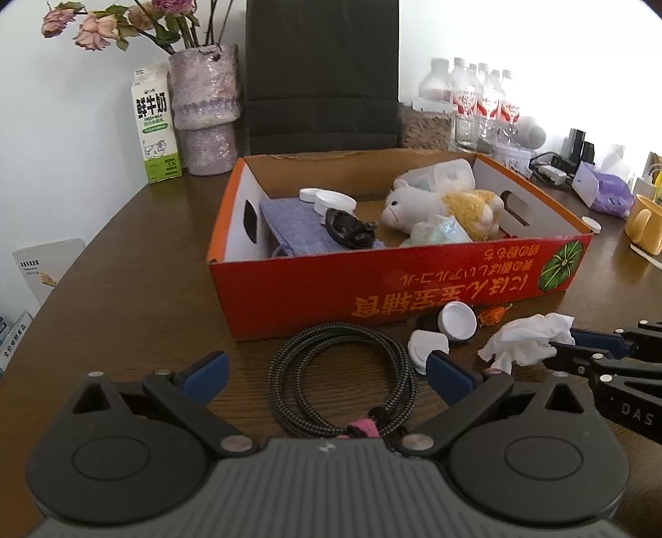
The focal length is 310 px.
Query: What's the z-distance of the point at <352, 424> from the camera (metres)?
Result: 0.147 m.
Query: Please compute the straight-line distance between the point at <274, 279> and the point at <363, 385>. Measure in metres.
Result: 0.088 m.
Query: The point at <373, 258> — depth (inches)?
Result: 7.2 in.
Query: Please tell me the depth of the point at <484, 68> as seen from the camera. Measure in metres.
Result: 0.476 m.
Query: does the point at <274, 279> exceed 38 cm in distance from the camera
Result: No.
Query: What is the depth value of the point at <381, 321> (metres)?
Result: 0.223 m.
